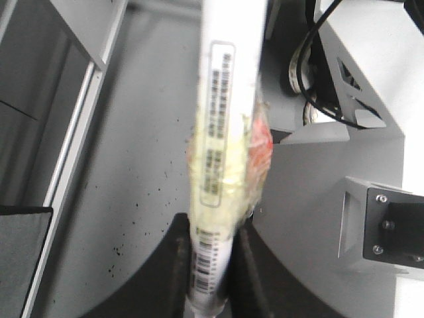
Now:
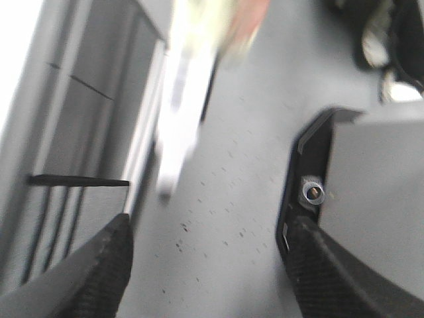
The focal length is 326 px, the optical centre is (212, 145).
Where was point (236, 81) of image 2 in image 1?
[171, 103]
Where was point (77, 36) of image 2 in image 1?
out of view
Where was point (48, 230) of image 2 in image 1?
out of view
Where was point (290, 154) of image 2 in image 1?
hidden
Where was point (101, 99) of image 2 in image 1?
[27, 120]
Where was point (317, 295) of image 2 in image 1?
on the gripper
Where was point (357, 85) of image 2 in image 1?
[283, 108]
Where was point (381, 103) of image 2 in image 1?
[305, 124]
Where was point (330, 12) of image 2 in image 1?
hidden
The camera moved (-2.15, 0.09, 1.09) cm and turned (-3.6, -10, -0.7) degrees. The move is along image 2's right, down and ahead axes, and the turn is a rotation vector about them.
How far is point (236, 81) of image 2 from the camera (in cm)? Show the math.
Match in image 1: (171, 103)
Lens distortion: small
Corrected for the turn = (171, 103) rotated by (3.6, 10, 0.7) degrees = (229, 82)
Parallax in x = 229 - 236 = -7 px, too small to triangulate
Depth by eye ≈ 107.0 cm
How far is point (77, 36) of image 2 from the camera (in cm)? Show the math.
Match in image 1: out of view, so can't triangulate
Depth by eye ≈ 39.6 cm
